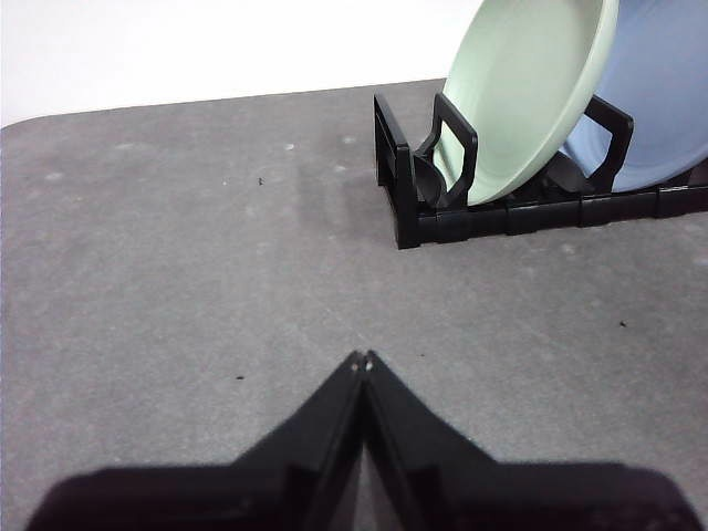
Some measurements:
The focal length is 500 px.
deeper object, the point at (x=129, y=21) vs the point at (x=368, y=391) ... point at (x=129, y=21)
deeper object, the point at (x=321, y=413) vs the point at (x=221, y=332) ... point at (x=221, y=332)
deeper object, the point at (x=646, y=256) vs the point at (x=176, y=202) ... point at (x=176, y=202)
